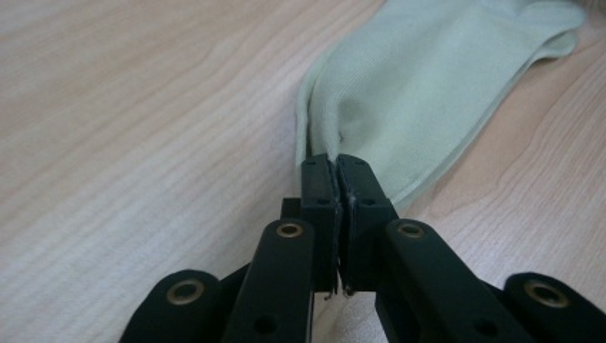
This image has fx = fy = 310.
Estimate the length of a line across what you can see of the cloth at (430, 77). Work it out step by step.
True size: about 7.7 cm
Edges: (373, 19), (480, 129)
Size in pixels = sqrt((480 - 373)^2 + (129 - 19)^2) = 153 px
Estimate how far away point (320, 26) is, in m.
0.167
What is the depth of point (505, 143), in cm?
14.2
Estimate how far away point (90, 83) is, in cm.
14.5
